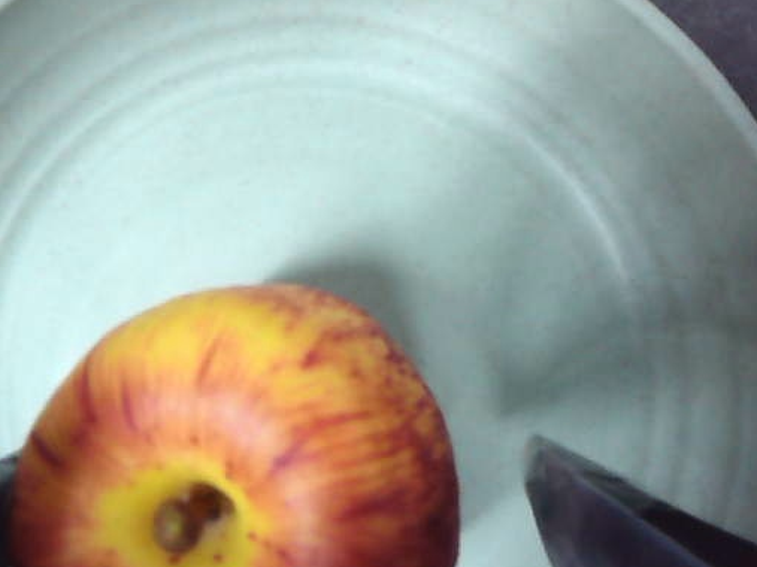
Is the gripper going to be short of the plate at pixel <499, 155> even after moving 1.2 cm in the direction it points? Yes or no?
Yes
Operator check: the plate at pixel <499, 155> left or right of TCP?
Right
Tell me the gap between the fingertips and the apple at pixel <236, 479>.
1.9 in
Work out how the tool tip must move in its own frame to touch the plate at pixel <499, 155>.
Right by 1.7 in; up by 2.1 in; forward by 1.2 in
